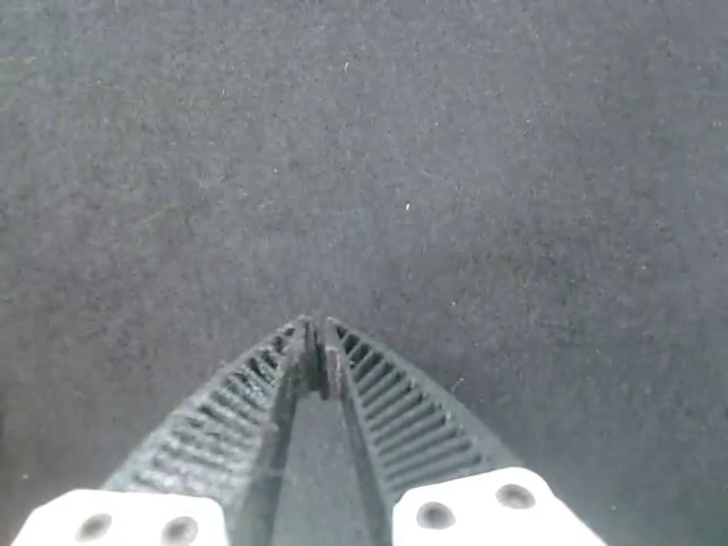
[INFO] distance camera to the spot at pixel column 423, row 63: 15.6cm
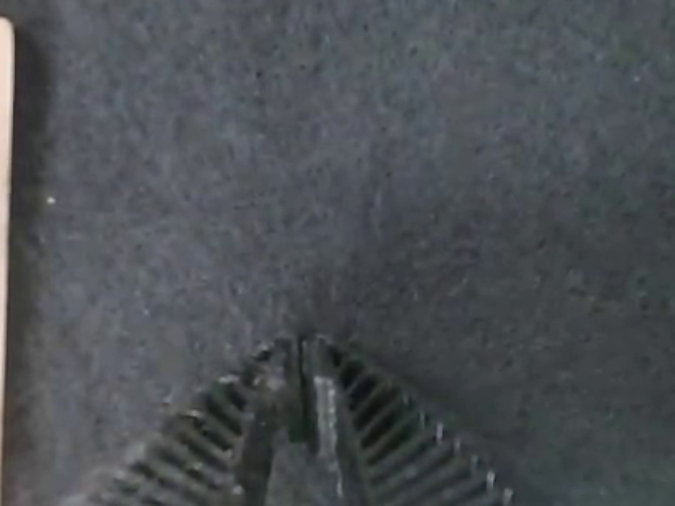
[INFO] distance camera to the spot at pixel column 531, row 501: 8.9cm
